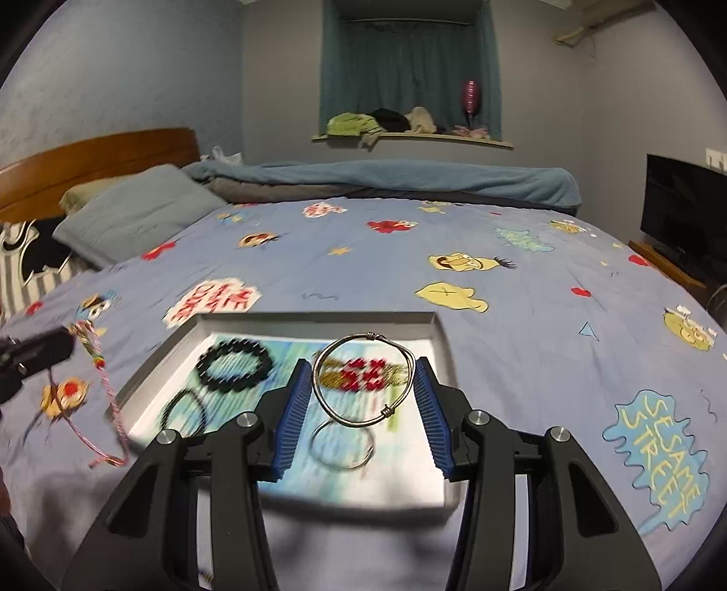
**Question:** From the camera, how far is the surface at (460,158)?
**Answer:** 1.92 m

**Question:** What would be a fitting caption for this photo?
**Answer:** A gripper holds a metal bangle above a tray of bracelets on a bed with a cartoon-print sheet.

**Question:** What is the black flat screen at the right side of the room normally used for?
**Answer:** It is normally used for watching shows or viewing other video.

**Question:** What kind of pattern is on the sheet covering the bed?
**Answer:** It has colorful cartoon characters and lettering scattered over a bluish-lavender background.

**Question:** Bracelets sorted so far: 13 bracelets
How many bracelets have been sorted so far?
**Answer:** So far, 13 bracelets have been sorted.

